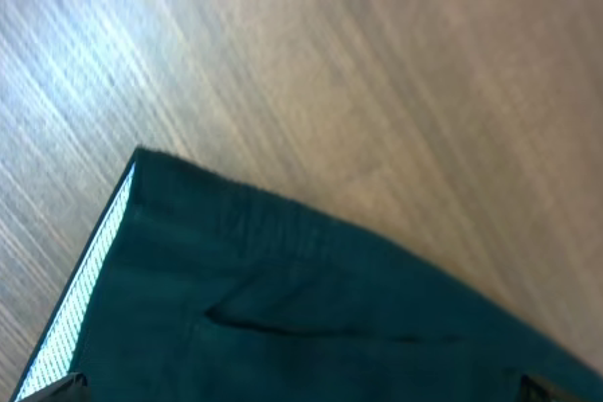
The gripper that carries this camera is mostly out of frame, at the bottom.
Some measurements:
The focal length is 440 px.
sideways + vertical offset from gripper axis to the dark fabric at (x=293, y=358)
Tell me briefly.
The gripper should go 7 mm left and 90 mm down.
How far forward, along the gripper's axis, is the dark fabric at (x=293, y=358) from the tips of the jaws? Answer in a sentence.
Only counting the approach direction, the dark fabric at (x=293, y=358) is forward of the fingertip plane by 117 mm.
